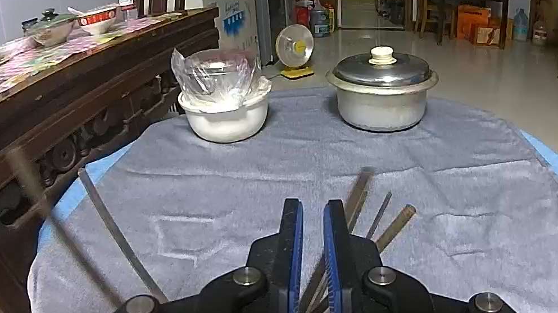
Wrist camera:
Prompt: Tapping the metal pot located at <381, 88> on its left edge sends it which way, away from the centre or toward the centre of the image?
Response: away from the centre

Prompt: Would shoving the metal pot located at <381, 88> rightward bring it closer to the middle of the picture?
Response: no

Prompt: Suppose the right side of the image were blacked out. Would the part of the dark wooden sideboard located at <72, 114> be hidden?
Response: no

